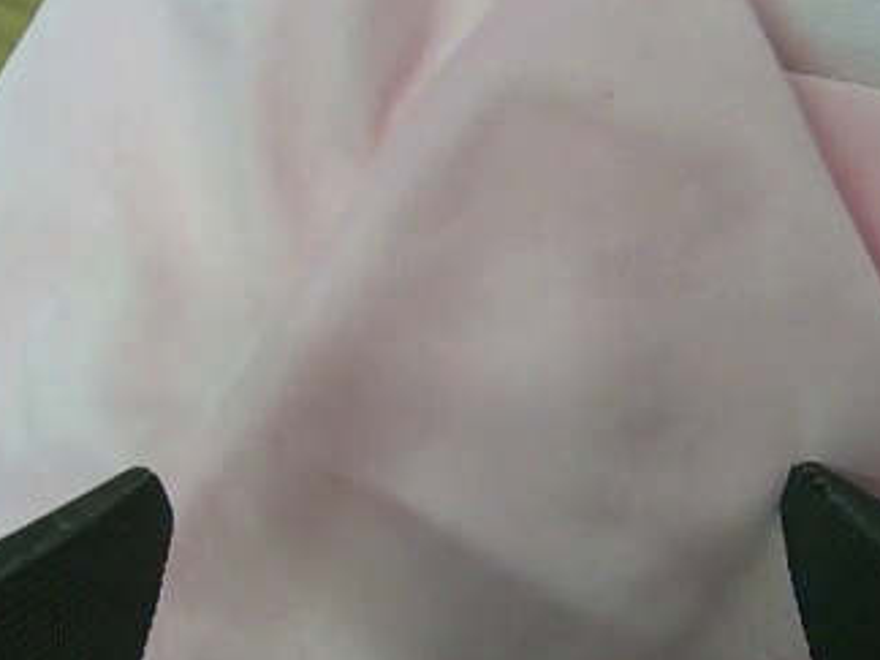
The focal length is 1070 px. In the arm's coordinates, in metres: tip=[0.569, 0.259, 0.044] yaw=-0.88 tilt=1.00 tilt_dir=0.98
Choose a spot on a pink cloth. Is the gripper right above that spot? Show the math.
Pink cloth: at (533, 126)
Where the gripper would land: (502, 484)
Offset right in the image ≈ 0.007 m
Offset up in the image ≈ 0.053 m
Image right, in the arm's axes = (cos(yaw), sin(yaw)) = (cos(-0.88), sin(-0.88)) = (0.637, -0.771)
Image up, in the arm's axes = (-sin(yaw), cos(yaw)) = (0.771, 0.637)
Move = offset right · image right + offset up · image up = 0.007 · (0.637, -0.771) + 0.053 · (0.771, 0.637) = (0.045, 0.028) m
Target = tip + move = (0.569, 0.259) + (0.045, 0.028) = (0.614, 0.287) m
Length of the move = √(0.045² + 0.028²) = 0.053 m
Lined up (within 0.02 m)? 0.053 ≥ 0.02, so no
